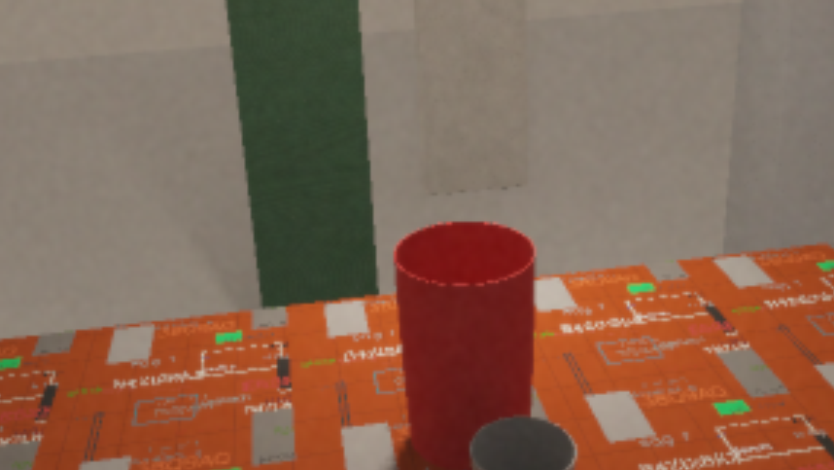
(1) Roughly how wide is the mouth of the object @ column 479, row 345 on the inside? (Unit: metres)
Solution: 0.130 m.
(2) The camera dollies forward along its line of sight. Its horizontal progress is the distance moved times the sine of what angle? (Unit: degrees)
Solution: 64 degrees.
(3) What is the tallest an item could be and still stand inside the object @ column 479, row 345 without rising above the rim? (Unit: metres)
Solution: 0.201 m.
